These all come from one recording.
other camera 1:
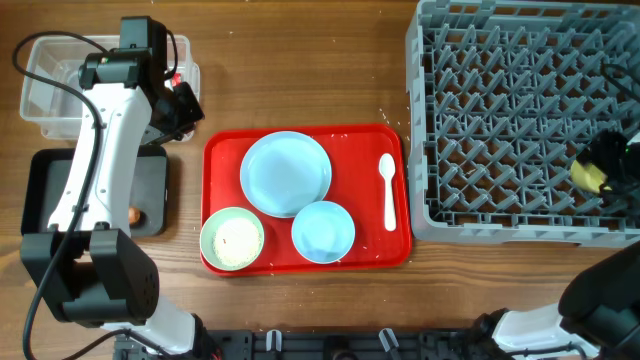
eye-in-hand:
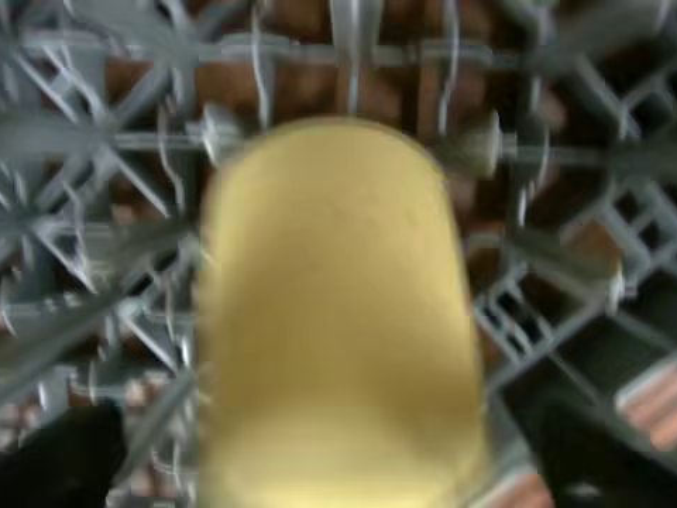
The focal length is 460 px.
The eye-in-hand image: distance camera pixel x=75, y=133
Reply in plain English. Pixel x=75, y=133 has a depth from the camera of 19.1 centimetres.
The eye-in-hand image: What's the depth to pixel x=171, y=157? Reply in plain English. The range from the camera to pixel x=171, y=157 is 19.8 centimetres.
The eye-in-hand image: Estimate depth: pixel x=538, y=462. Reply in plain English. From where the picture was taken, pixel x=538, y=462 is about 9.2 centimetres away.
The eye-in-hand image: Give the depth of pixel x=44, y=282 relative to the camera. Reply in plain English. Pixel x=44, y=282 lies at roughly 21.2 centimetres from the camera.
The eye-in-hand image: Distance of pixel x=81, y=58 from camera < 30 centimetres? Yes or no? yes
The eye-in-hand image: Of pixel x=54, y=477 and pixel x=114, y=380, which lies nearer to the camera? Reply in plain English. Looking at pixel x=54, y=477 and pixel x=114, y=380, what sits nearer the lens is pixel x=54, y=477.
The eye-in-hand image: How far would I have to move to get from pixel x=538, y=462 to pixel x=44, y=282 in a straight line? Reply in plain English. The vector from pixel x=538, y=462 to pixel x=44, y=282 has a length of 21.7 centimetres.
